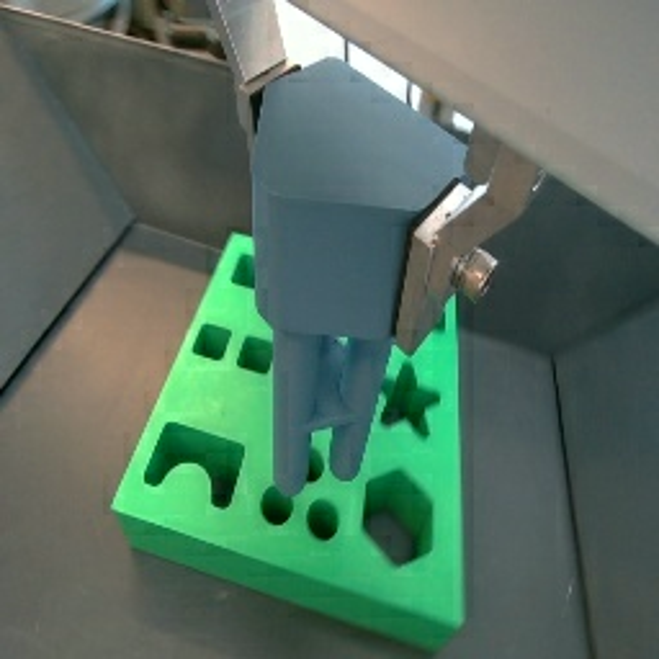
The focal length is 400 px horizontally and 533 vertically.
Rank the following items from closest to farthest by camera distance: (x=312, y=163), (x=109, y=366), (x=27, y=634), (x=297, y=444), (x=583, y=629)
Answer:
(x=312, y=163) → (x=297, y=444) → (x=27, y=634) → (x=583, y=629) → (x=109, y=366)

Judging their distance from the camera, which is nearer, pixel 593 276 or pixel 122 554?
pixel 122 554

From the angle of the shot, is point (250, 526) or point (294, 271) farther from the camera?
point (250, 526)

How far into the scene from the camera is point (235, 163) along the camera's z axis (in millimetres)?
433

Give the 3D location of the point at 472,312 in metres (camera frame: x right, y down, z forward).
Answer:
(0.163, -0.014, 0.434)

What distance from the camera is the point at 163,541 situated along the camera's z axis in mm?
272

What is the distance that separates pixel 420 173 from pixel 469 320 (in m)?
0.34

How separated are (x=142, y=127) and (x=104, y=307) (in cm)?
15.5

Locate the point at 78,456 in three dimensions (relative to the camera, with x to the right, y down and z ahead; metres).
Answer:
(-0.200, 0.079, 0.327)

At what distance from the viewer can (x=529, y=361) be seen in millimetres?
429

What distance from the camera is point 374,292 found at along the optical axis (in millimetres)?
133

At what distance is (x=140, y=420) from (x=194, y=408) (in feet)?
0.26

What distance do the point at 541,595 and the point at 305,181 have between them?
0.32 meters

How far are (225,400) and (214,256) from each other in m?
0.20

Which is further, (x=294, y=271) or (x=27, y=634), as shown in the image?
(x=27, y=634)

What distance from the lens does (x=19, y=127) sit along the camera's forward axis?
16.10 inches

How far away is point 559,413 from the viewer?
1.304 feet

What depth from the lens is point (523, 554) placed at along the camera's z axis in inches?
12.60

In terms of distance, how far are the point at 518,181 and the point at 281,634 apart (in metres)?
0.27

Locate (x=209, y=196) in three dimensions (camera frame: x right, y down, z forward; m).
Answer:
(-0.127, -0.113, 0.455)

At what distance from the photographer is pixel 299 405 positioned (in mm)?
173

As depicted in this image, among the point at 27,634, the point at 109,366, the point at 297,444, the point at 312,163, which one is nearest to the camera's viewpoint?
the point at 312,163

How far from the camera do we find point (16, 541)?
290 mm
